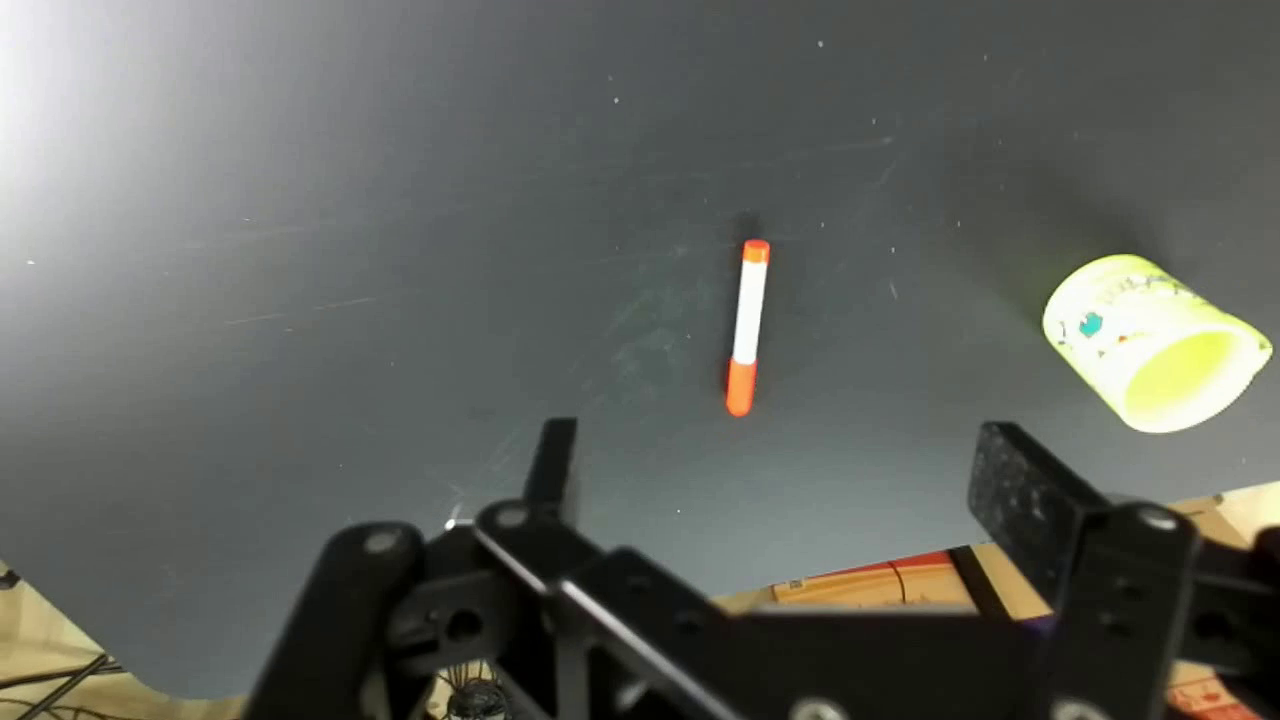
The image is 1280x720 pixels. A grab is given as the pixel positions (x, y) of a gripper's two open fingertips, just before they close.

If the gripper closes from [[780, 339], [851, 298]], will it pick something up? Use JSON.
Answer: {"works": false, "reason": "misses"}

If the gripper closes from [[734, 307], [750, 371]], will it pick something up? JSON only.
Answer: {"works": false, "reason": "too_narrow"}

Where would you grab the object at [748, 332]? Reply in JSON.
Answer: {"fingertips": [[719, 329], [767, 327]]}

